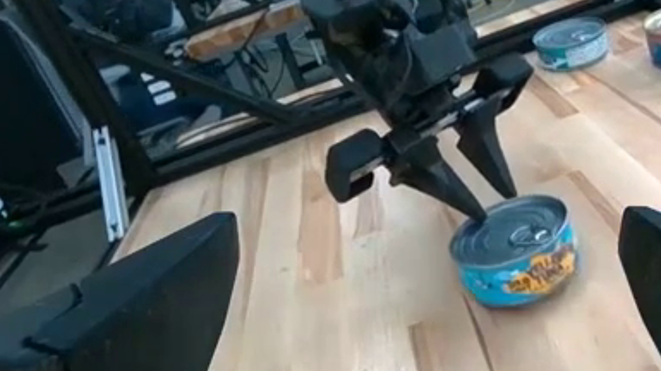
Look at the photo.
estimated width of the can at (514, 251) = 80 millimetres
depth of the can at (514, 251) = 365 millimetres
